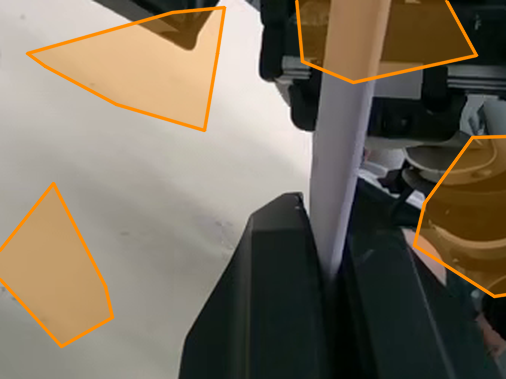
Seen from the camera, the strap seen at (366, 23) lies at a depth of 2 inches.
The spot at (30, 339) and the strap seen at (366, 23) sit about 6 inches from each other.
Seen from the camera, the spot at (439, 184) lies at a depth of 11 inches.
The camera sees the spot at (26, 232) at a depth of 8 inches.
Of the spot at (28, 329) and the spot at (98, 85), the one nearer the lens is the spot at (28, 329).
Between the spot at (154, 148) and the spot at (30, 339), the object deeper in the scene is the spot at (154, 148).
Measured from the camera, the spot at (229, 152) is 12 inches away.
